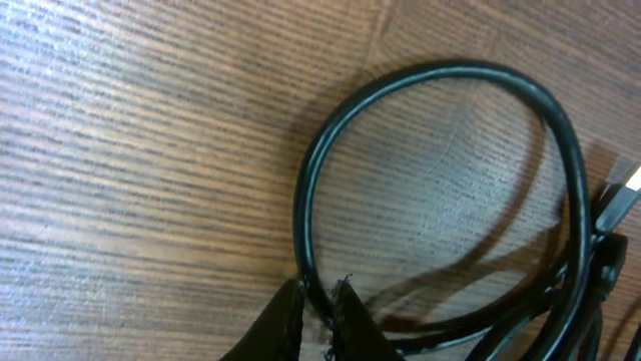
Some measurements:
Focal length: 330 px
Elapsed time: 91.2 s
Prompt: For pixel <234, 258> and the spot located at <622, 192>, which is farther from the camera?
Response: the spot located at <622, 192>

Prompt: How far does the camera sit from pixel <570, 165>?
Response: 11.4 centimeters

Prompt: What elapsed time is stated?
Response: The stated elapsed time is 91.2 s.

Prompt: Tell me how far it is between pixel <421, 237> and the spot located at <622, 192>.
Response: 8.1 centimeters

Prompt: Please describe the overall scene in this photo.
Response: A black cable lies in a loop on a brown surface with a wood-grain pattern. Dark gripper tips are visible at the bottom edge, and more dark cable and a small silvery piece can be seen at the right.

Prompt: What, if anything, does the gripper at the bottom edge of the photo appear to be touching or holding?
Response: A black cable

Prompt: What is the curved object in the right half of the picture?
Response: A looped black cable

